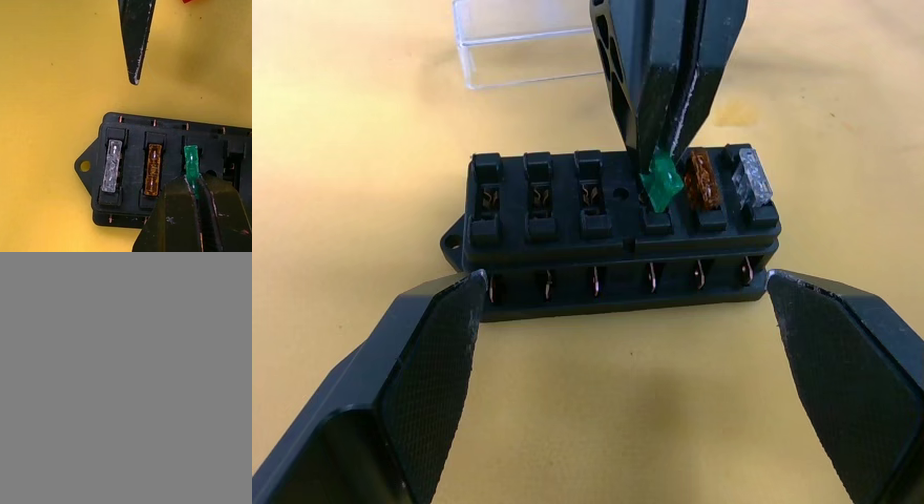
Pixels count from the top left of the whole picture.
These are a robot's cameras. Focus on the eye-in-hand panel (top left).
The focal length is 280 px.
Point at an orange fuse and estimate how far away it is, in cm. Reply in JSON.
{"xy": [153, 175], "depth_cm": 11.3}
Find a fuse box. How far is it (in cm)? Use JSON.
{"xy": [131, 169], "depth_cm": 11.3}
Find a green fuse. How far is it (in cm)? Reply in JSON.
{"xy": [190, 166], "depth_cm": 10.6}
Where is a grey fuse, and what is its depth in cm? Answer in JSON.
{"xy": [113, 167], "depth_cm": 10.9}
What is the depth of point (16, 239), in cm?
12.2
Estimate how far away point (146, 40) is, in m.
0.094
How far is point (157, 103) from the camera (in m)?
0.136
